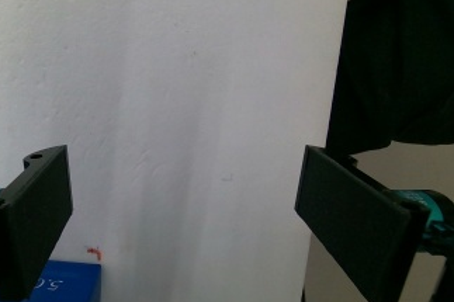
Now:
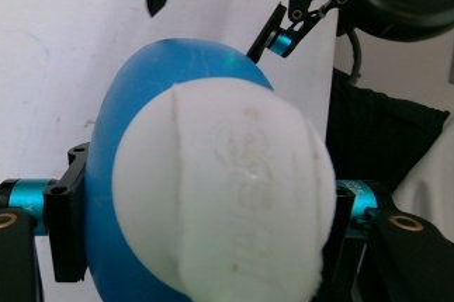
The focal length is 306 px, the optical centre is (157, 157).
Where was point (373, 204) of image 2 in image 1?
on the gripper
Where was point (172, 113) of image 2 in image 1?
moved
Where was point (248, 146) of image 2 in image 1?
moved
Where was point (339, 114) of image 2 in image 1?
out of view
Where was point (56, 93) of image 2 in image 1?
out of view
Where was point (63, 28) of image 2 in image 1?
out of view
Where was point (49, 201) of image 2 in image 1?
on the gripper
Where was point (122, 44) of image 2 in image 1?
out of view
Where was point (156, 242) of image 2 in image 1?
moved
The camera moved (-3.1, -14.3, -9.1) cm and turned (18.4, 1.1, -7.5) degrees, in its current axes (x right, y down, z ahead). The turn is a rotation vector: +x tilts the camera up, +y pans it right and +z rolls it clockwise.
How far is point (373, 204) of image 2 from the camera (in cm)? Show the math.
Match in image 1: it moves with the camera, so can't triangulate
Depth by eye ~ 8.1 cm
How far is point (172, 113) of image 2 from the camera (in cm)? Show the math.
Match in image 1: it moved, so can't triangulate
Depth by eye ~ 6.1 cm
